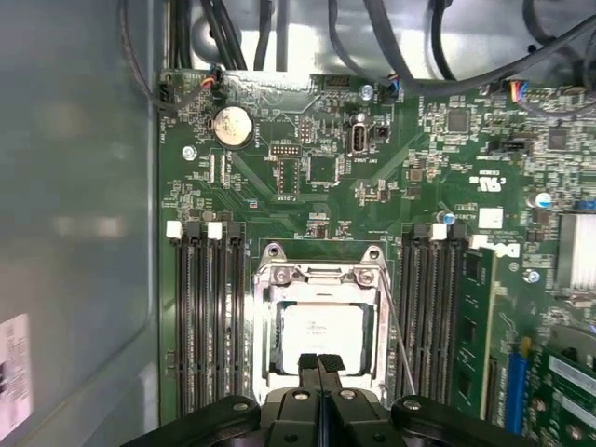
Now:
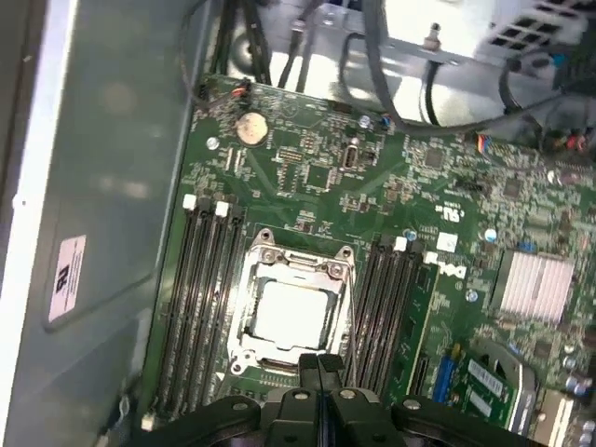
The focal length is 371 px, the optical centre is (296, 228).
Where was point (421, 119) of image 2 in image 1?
[432, 78]
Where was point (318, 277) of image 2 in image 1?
[346, 290]
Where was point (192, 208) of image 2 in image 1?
[179, 236]
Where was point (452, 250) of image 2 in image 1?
[498, 226]
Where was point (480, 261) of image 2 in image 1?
[534, 233]
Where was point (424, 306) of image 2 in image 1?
[483, 302]
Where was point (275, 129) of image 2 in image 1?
[261, 122]
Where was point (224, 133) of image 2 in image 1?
[201, 138]
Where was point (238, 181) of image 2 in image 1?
[229, 192]
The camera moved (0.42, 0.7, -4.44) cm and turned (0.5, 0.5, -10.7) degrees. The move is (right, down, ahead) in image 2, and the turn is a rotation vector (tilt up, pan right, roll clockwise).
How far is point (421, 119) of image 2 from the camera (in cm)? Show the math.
In image 1: (432, 78)
Lens distortion: small
With the camera's turn undone = (432, 78) rotated by (-0.5, -0.5, 10.7) degrees = (453, 110)
Shift in x = 453 − 421 = 32 px
Pixels from centre = 453 − 296 = 157 px
Depth = (focal length × move right − pixels from centre × move ahead) ÷ shift = (371 × 0.42 − 157 × (-4.44)) ÷ 32 = (155.82 − (-697.08)) ÷ 32 = 852.9 ÷ 32 = 26.7 cm
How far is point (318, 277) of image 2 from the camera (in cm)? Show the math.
In image 1: (346, 290)
Lens distortion: small
With the camera's turn undone = (346, 290) rotated by (-0.5, -0.5, 10.7) degrees = (330, 301)
Shift in y = 301 − 277 = 24 px
Pixels from centre = 301 − 228 = 73 px
Depth = (focal length × move down − pixels from centre × move ahead) ÷ shift = (371 × 0.7 − 73 × (-4.44)) ÷ 24 = (259.7 − (-324.12)) ÷ 24 = 583.82 ÷ 24 = 24.3 cm
